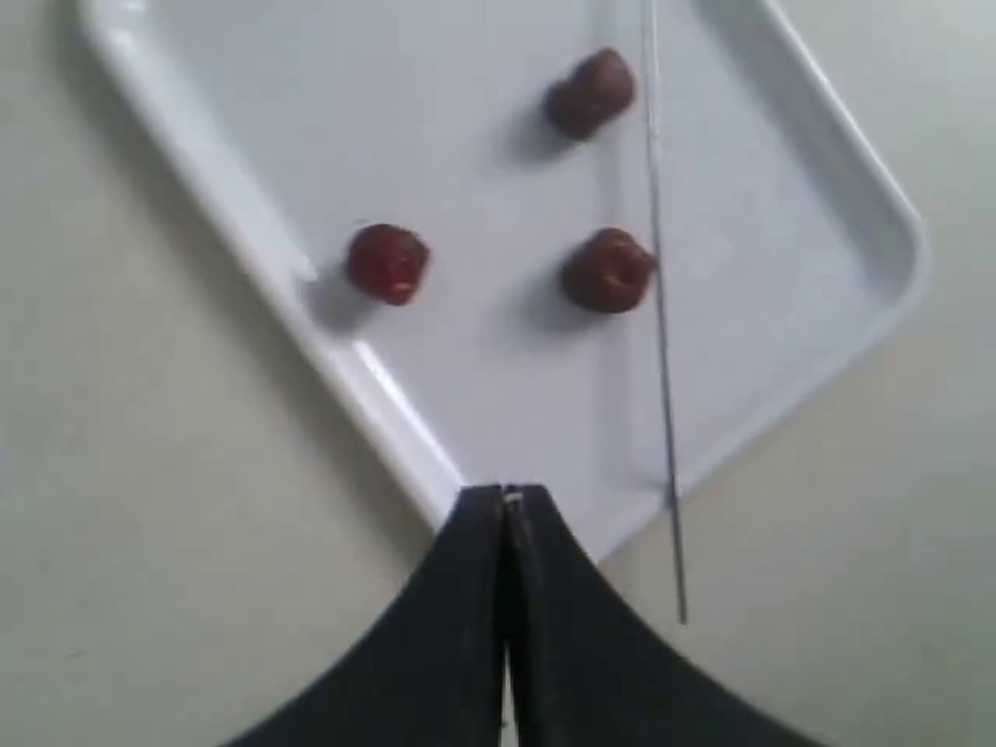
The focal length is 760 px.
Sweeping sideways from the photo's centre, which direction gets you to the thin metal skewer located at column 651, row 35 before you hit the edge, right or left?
right
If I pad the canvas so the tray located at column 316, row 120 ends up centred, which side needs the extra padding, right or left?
left
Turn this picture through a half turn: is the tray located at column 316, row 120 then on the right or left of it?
right
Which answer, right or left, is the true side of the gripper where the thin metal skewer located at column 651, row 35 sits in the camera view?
right
